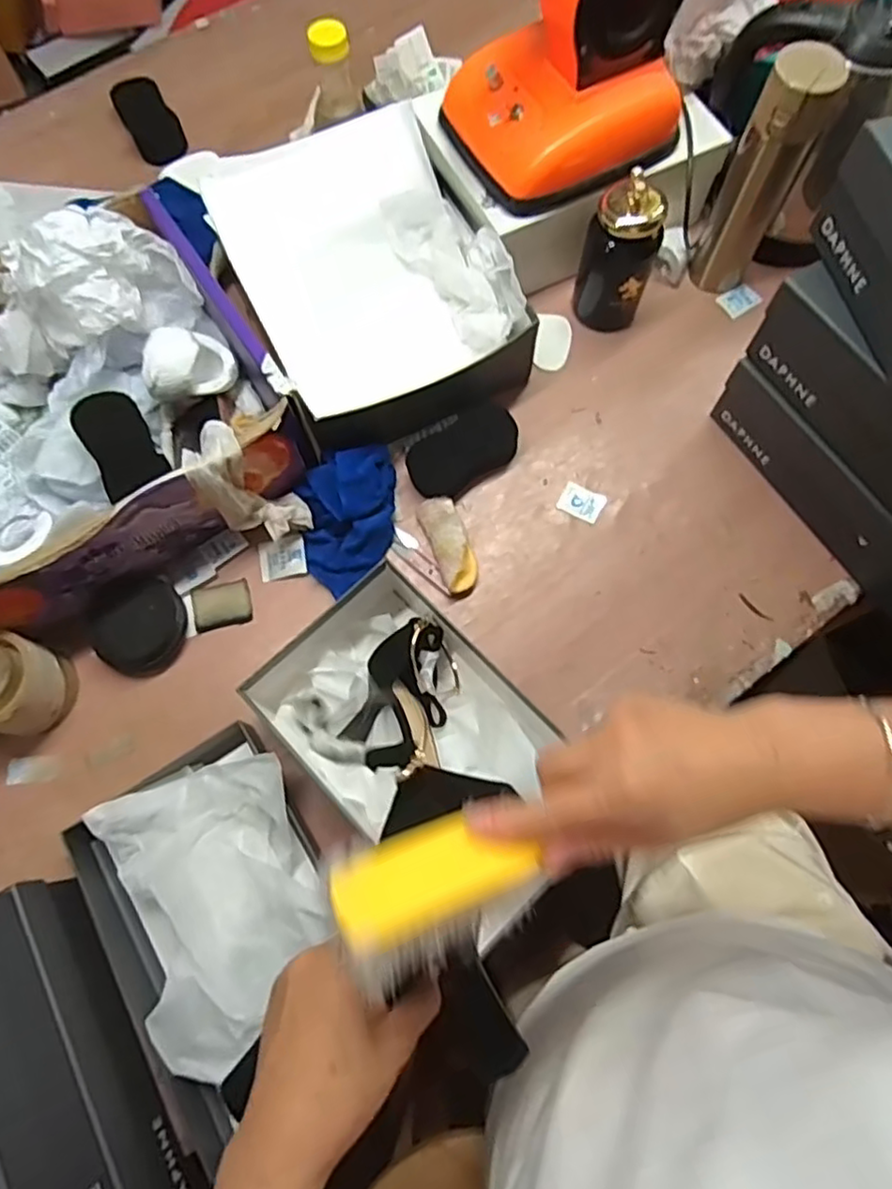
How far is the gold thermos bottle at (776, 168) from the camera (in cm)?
68.9
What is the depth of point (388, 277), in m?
0.667
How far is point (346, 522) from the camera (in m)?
0.647
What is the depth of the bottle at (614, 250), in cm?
70.6
